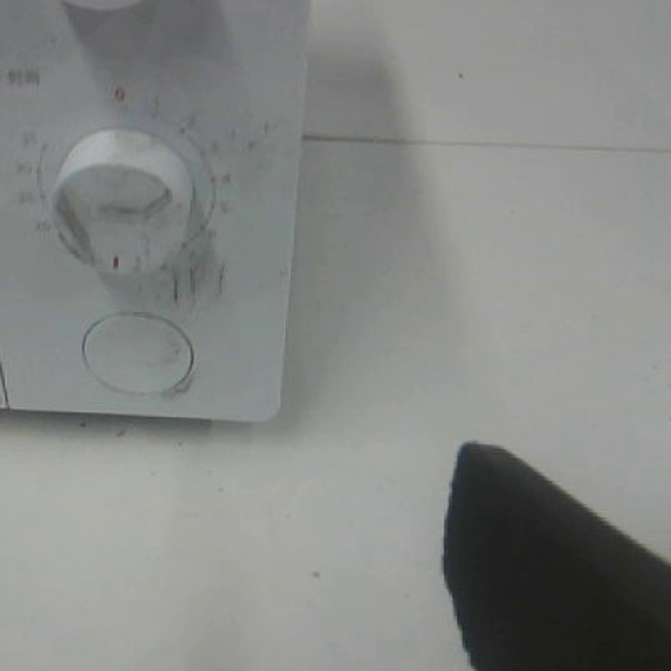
Is the round button located at (139, 351) small enough across to fit a 2.2 inches opening? Return JSON. -> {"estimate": true}
